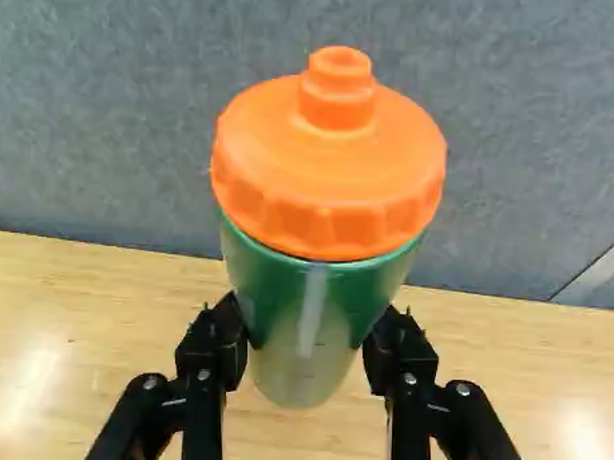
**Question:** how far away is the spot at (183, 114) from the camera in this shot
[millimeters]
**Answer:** The camera is 303 millimetres from the spot at (183, 114).

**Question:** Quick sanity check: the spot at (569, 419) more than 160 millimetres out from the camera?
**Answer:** yes

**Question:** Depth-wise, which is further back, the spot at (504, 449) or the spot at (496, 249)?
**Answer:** The spot at (496, 249).

